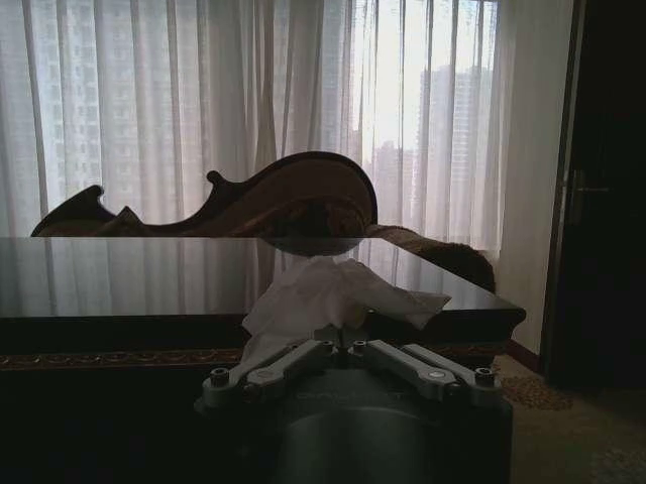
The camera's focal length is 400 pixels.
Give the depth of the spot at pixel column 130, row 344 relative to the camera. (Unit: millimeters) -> 300 mm.
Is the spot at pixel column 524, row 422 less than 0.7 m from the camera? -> No.
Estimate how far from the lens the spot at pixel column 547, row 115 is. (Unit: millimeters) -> 1834 mm.
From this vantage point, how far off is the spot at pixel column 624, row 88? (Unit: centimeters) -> 160.6 cm.
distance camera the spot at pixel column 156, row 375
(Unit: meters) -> 0.304 m.
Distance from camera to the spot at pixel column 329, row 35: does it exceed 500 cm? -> No.
